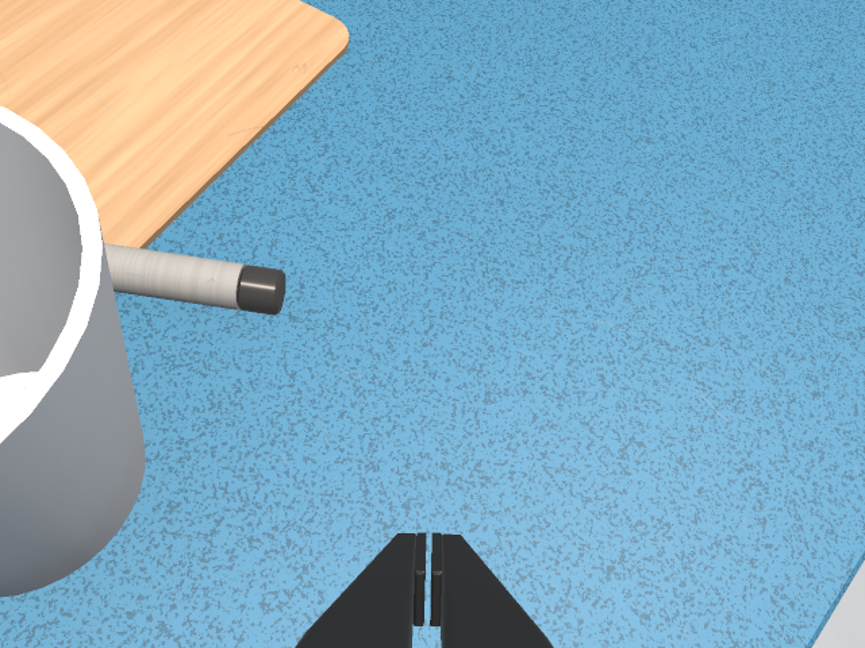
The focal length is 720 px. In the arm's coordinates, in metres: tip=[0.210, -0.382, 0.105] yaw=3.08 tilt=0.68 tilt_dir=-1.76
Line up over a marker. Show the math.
Marker: pixel (196, 280)
Where the gripper would land if lowered straight down: (410, 593)
Offset right in the image ≈ -0.065 m
Offset up in the image ≈ 0.078 m
Image right, in the arm's axes = (cos(yaw), sin(yaw)) = (cos(3.08), sin(3.08)) = (-0.998, 0.062)
Image up, in the arm's axes = (-sin(yaw), cos(yaw)) = (-0.062, -0.998)
Move = offset right * image right + offset up * image up = -0.065 * (-0.998, 0.062) + 0.078 * (-0.062, -0.998) = (0.060, -0.082) m
New position = tip + move = (0.210, -0.382) + (0.060, -0.082) = (0.270, -0.464) m
Length of the move = sqrt(0.060^2 + (-0.082)^2) = 0.102 m
Already lined up (within 0.02 m)? 0.102 >= 0.02, so no
